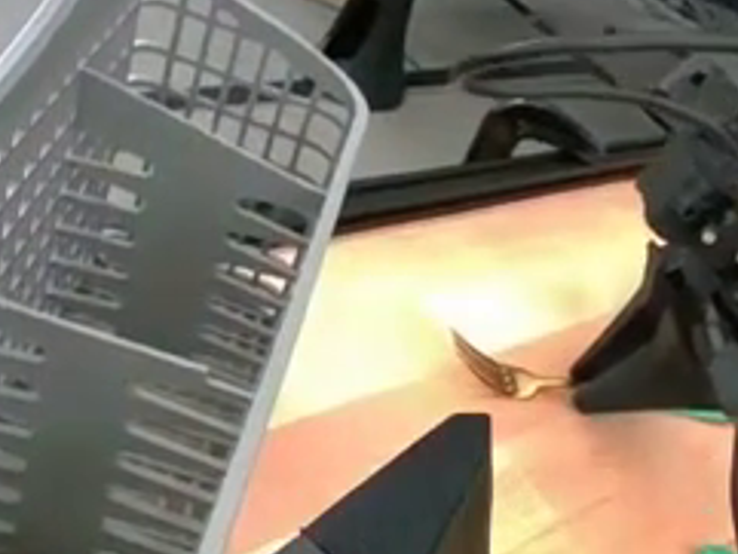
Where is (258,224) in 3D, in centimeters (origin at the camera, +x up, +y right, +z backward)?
(1.7, -3.5, -34.1)

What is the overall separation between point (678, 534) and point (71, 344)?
29.4 cm

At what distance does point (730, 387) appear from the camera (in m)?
0.373

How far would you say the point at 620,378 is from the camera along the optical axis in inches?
18.19

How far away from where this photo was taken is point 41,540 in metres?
0.310

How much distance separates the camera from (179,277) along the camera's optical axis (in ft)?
1.175

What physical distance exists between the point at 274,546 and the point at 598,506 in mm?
151

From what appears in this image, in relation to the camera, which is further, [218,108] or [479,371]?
[479,371]

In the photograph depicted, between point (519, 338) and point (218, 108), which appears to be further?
point (519, 338)

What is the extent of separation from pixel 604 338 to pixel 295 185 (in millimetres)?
221

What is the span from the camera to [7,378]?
0.904 ft

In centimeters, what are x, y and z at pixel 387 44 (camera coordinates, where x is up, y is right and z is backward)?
(55.9, 5.3, -241.0)

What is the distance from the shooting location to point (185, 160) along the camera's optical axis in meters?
0.334

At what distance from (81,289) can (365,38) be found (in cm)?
213.5

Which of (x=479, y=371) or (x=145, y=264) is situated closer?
(x=145, y=264)

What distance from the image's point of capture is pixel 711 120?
15.29 inches

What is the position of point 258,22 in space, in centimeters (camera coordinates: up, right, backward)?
(9.1, -3.8, -36.4)

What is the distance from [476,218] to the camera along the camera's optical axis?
584 millimetres

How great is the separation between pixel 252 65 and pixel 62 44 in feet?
0.299

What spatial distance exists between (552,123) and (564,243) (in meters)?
0.095

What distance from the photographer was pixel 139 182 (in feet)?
1.117
